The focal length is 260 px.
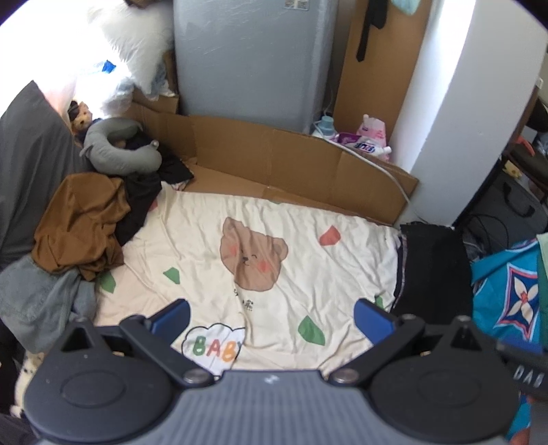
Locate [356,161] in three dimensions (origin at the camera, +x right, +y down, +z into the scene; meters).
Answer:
(0.232, -0.211, 0.640)

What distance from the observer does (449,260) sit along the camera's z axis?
1.865 feet

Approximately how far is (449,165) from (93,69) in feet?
3.85

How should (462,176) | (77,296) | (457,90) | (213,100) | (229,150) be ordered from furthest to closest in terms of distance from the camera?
(229,150) > (213,100) > (462,176) > (77,296) > (457,90)

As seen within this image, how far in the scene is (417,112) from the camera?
1.930 ft

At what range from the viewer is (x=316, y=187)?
30.81 inches

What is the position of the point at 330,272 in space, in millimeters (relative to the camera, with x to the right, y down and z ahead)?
(155, 93, 646)

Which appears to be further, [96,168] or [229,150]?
[229,150]

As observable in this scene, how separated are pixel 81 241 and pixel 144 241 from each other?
0.19m

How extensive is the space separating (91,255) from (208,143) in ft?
1.75

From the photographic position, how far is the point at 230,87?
0.65 meters

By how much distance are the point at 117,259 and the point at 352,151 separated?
2.288ft

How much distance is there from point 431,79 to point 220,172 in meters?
0.78

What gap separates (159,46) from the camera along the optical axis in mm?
547

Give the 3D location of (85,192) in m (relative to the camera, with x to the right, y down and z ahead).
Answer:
(-0.539, -0.131, 0.572)

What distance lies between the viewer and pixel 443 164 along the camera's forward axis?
552 millimetres

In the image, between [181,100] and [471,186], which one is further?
[181,100]

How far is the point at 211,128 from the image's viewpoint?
2.495 ft

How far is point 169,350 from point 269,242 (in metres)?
0.62

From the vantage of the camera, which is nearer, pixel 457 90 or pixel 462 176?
pixel 457 90

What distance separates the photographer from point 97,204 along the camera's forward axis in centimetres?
58.3

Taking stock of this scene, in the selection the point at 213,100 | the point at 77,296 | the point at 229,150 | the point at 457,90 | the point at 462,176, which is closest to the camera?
the point at 457,90

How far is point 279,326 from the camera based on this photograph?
21.76 inches
